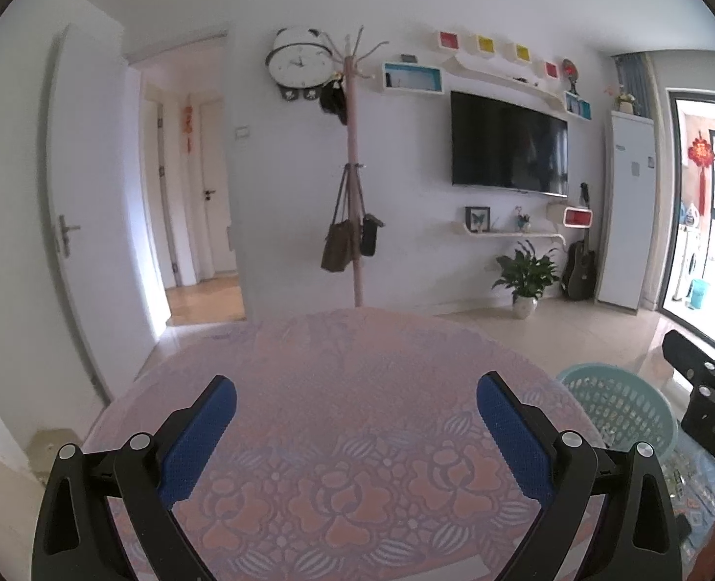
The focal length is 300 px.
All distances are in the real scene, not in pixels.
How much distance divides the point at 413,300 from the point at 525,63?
2.042 meters

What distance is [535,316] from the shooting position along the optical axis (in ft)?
6.446

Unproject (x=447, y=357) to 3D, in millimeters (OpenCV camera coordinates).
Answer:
(119, 89, 380)

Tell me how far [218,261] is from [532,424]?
3449 millimetres

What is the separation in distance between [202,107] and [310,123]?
1.902 m

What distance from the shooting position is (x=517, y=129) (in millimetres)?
1653

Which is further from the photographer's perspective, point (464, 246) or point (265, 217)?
point (464, 246)

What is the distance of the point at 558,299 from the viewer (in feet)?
7.208

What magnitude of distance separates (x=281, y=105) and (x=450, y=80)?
1080 mm

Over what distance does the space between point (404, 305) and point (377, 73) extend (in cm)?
151.7

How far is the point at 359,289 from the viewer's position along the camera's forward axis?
1699mm

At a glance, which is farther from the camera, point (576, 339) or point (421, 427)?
point (576, 339)

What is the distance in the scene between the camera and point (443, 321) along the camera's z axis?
466 millimetres

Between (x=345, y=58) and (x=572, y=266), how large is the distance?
7.599 feet

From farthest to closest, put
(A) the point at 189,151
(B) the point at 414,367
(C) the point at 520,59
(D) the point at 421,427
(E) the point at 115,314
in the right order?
1. (A) the point at 189,151
2. (C) the point at 520,59
3. (E) the point at 115,314
4. (B) the point at 414,367
5. (D) the point at 421,427

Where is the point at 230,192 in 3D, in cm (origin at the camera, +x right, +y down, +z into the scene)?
(-74.4, -57.5, 159.1)

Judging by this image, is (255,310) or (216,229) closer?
(255,310)

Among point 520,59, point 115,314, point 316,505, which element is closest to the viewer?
point 316,505

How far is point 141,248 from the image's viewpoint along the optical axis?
174.1 cm

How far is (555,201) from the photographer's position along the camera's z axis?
6.417 ft

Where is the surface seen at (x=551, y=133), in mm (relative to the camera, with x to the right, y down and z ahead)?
(1456, -1187, 1692)

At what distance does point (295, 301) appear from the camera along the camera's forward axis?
73.95 inches

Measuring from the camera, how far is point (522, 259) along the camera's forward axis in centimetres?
189.3
